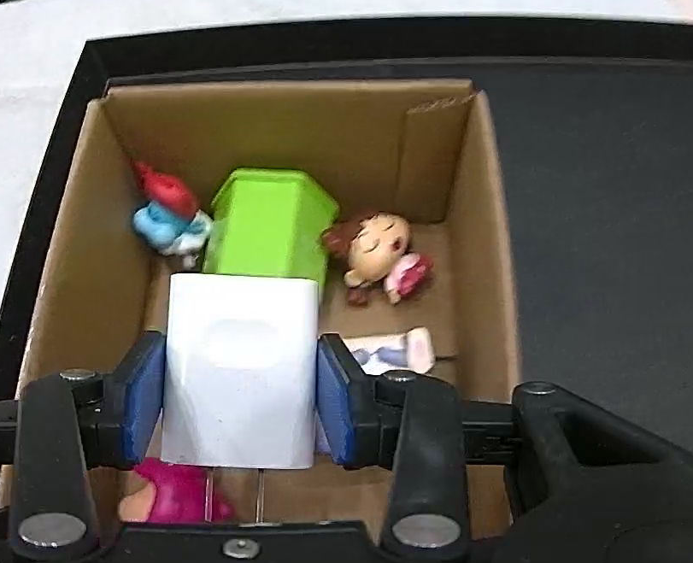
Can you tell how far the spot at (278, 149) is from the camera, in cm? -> 26.4
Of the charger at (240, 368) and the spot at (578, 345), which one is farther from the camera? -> spot at (578, 345)
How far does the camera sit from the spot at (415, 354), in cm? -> 23.8
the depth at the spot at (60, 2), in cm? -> 39.5
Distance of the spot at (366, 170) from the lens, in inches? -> 10.8
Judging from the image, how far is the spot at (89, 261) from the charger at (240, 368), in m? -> 0.127
